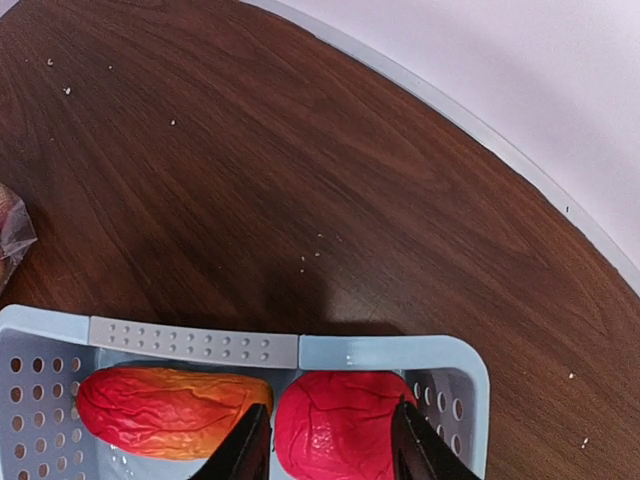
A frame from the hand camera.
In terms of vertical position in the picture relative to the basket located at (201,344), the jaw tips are further down.
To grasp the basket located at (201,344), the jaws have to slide left.
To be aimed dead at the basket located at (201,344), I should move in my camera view up.
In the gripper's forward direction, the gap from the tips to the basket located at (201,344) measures 0.017 m.
